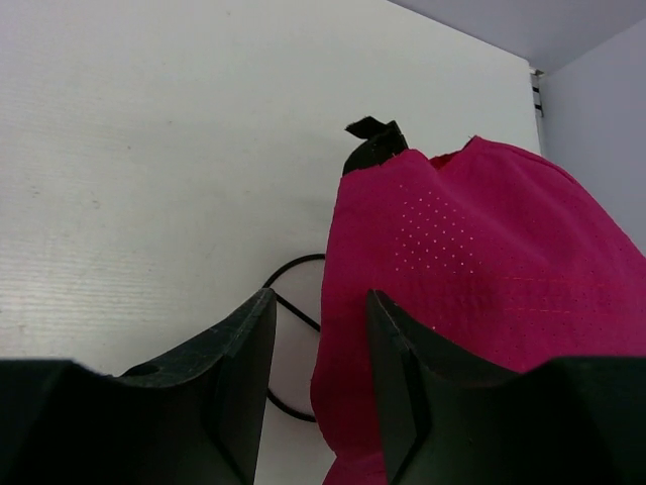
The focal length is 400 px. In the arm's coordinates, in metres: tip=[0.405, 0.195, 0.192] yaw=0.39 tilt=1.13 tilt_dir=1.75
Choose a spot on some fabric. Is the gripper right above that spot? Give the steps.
Fabric: pixel (427, 217)
Spot straight below the gripper: (220, 311)
Gap right in the image ≈ 0.041 m
Gap up in the image ≈ 0.030 m
Image right, in the arm's axes = (cos(yaw), sin(yaw)) = (cos(0.39), sin(0.39)) = (0.925, 0.380)
Image up, in the arm's axes = (-sin(yaw), cos(yaw)) = (-0.380, 0.925)
Move = gap right * image right + gap up * image up = 0.041 * (0.925, 0.380) + 0.030 * (-0.380, 0.925) = (0.027, 0.043) m
New position = tip + move = (0.405, 0.195) + (0.027, 0.043) = (0.432, 0.238) m
Distance to move = sqrt(0.027^2 + 0.043^2) = 0.051 m
Lined up (within 0.02 m)? 0.051 >= 0.02, so no
